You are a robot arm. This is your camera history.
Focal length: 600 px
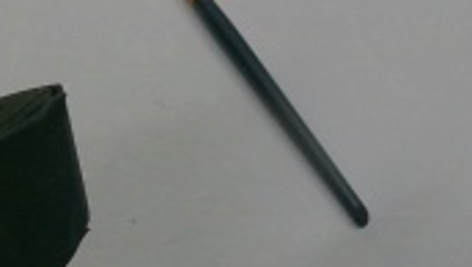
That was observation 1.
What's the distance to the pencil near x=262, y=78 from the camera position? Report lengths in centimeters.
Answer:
21.1
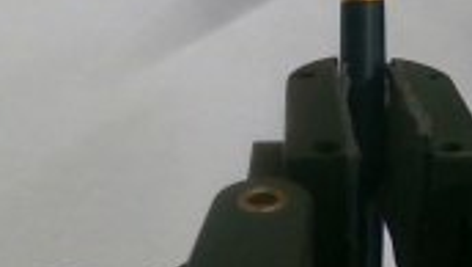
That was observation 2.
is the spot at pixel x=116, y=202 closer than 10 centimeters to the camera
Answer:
no
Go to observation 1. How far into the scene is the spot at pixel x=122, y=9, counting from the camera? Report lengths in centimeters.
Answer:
23.7
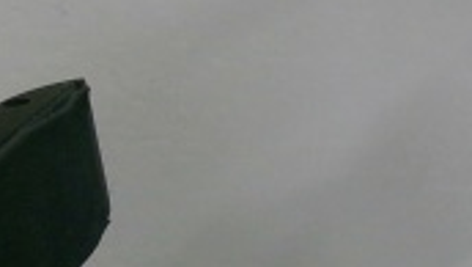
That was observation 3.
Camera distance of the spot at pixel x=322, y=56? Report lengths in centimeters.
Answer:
18.3
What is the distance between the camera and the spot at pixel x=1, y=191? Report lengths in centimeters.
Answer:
7.5
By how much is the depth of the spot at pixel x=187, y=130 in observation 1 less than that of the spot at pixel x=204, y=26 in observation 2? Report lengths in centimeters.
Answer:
8.1
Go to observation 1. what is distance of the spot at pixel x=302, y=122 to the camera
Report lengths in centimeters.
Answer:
20.0
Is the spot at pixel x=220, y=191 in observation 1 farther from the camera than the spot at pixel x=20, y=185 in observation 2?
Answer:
no
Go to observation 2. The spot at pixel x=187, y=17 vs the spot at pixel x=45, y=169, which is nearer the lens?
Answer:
spot at pixel x=45, y=169
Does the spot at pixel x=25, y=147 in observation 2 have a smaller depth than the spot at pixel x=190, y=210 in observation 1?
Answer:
no
